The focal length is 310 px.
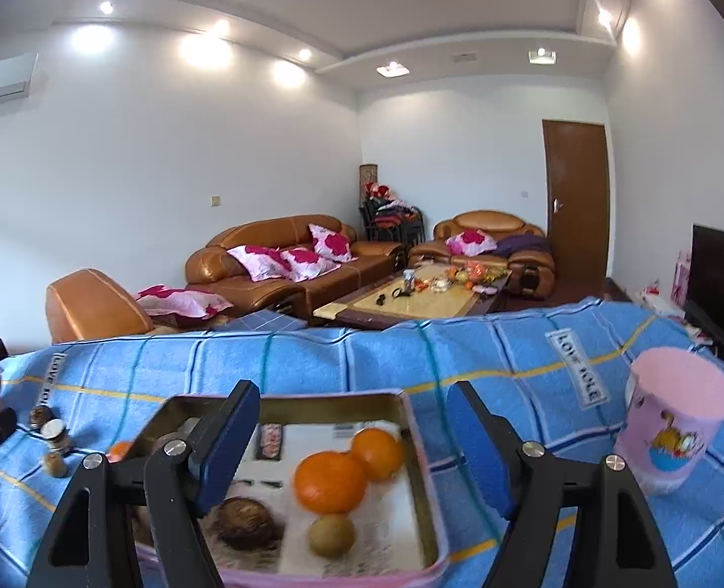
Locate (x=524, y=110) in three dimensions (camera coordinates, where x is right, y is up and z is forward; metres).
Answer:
(2.140, 2.410, 3.157)

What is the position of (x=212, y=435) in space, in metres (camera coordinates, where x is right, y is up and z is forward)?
(-0.044, -0.041, 0.077)

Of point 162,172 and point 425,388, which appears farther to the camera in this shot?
point 162,172

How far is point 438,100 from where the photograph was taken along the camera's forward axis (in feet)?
12.01

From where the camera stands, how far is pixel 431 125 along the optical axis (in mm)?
3803

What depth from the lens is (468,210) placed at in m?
3.85

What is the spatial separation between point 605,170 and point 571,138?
58.9 centimetres

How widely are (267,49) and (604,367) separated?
379.3 centimetres

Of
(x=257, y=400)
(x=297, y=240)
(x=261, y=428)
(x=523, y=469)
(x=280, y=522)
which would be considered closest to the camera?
(x=523, y=469)

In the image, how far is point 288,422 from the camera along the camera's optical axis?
237 millimetres

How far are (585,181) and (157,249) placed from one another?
4655 millimetres

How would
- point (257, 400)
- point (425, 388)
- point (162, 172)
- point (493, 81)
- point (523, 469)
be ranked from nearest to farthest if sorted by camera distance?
point (523, 469) → point (257, 400) → point (425, 388) → point (162, 172) → point (493, 81)

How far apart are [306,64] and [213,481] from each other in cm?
419.8

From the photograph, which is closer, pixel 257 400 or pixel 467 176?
pixel 257 400

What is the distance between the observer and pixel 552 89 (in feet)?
9.41

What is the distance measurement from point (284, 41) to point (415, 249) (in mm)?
2750

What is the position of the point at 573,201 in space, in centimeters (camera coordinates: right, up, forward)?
(270.2, 118.5, 318.5)

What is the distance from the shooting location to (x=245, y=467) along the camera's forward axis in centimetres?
20.0

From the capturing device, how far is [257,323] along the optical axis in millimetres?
1365

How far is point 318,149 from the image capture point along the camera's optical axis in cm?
352.3

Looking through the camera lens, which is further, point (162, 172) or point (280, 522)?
point (162, 172)

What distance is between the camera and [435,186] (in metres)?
3.98

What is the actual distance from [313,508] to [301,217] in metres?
3.19
